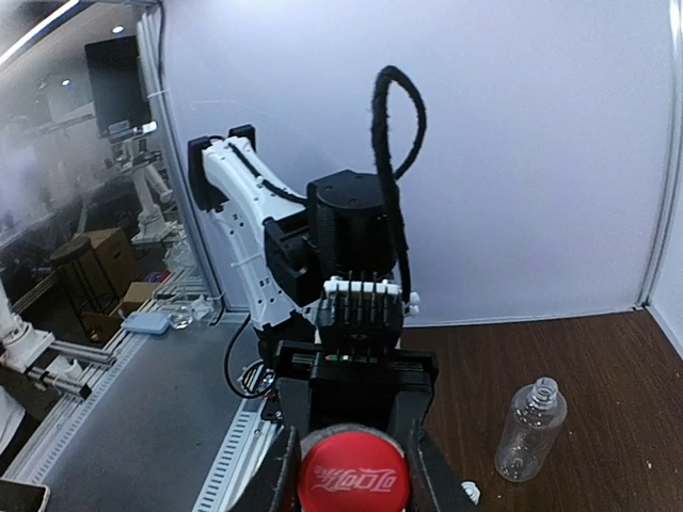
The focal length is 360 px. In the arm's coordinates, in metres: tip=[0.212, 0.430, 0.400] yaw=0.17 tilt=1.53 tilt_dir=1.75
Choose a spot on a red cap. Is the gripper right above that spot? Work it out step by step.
Red cap: at (354, 472)
Spot straight below the gripper: (352, 447)
Error right in the image ≈ 0.001 m
Error up in the image ≈ -0.011 m
Image right, in the arm's axes = (cos(yaw), sin(yaw)) = (cos(0.17), sin(0.17)) = (0.986, 0.169)
Image up, in the arm's axes = (-sin(yaw), cos(yaw)) = (-0.169, 0.986)
Move = error right × image right + error up × image up = 0.001 × (0.986, 0.169) + (-0.011) × (-0.169, 0.986) = (0.003, -0.011) m
New position = tip + move = (0.212, 0.430) + (0.003, -0.011) = (0.215, 0.419) m
Distance to move = √(0.003² + (-0.011)²) = 0.011 m
Lined up (within 0.02 m)? 0.011 < 0.02, so yes
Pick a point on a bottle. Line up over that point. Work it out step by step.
Bottle: at (537, 415)
Spot straight below the gripper: (352, 447)
Error right in the image ≈ 0.178 m
Error up in the image ≈ 0.160 m
Image right, in the arm's axes = (cos(yaw), sin(yaw)) = (cos(0.17), sin(0.17)) = (0.986, 0.169)
Image up, in the arm's axes = (-sin(yaw), cos(yaw)) = (-0.169, 0.986)
Move = error right × image right + error up × image up = 0.178 × (0.986, 0.169) + 0.160 × (-0.169, 0.986) = (0.148, 0.188) m
New position = tip + move = (0.212, 0.430) + (0.148, 0.188) = (0.360, 0.618) m
Distance to move = √(0.148² + 0.188²) = 0.239 m
Lined up to begin with (within 0.02 m)? 0.239 ≥ 0.02, so no
